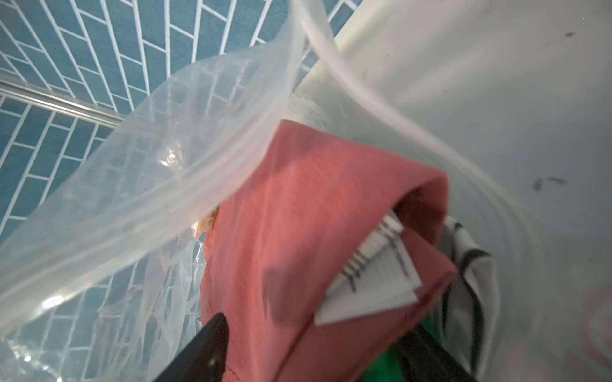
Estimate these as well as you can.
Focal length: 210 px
Is the paper label right of the gripper or left of it? Return JSON.

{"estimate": "right"}

Teleop check: in the wrist view, should I jog up or down to line up with the paper label, and how far? Answer in millimeters. Return JSON. Use signs: + is up.

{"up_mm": 33}

How far away does the paper label sit from the point where this was shot? Answer in millimeters. Return JSON.

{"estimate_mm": 70}

